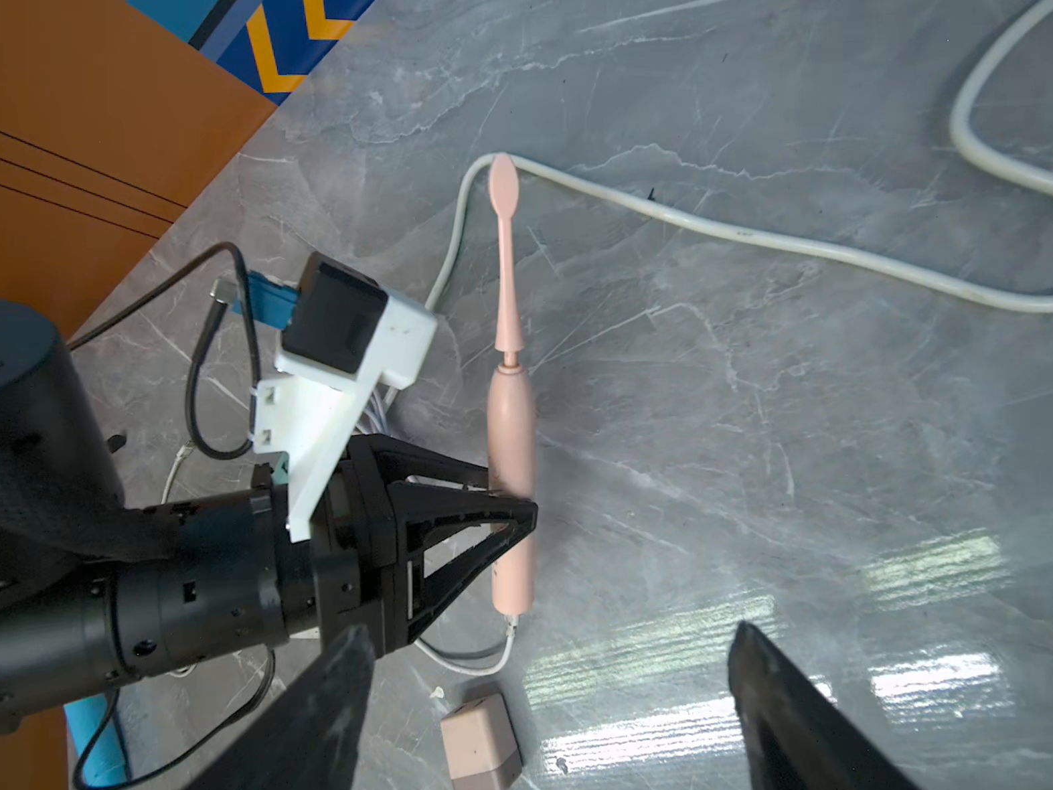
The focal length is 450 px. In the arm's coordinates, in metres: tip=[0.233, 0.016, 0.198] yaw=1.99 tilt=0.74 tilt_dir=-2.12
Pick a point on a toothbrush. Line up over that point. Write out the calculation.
Toothbrush: pixel (513, 411)
Spot straight below the gripper: (701, 528)
Offset right in the image ≈ -0.072 m
Offset up in the image ≈ 0.057 m
Image right, in the arm's axes = (cos(yaw), sin(yaw)) = (cos(1.99), sin(1.99)) = (-0.407, 0.913)
Image up, in the arm's axes = (-sin(yaw), cos(yaw)) = (-0.913, -0.407)
Move = offset right * image right + offset up * image up = -0.072 * (-0.407, 0.913) + 0.057 * (-0.913, -0.407) = (-0.023, -0.089) m
Goal = tip + move = (0.233, 0.016) + (-0.023, -0.089) = (0.210, -0.073) m
Length of the move = sqrt((-0.023)^2 + (-0.089)^2) = 0.092 m
Lined up already (within 0.02 m)? 0.092 >= 0.02, so no
